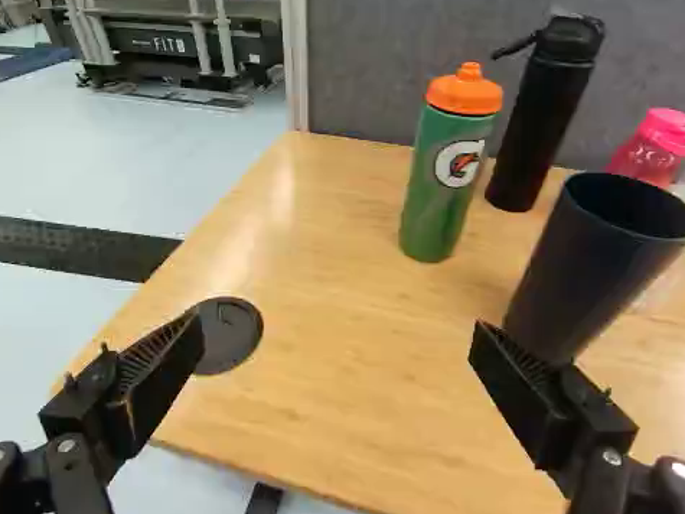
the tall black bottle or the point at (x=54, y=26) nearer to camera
The tall black bottle, I think.
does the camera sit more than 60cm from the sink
The camera can't see the sink from here.
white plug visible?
nope
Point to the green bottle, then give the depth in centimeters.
(x=449, y=181), 35.6cm
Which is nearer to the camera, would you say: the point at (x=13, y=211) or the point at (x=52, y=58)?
Pretty sure it's the point at (x=13, y=211).
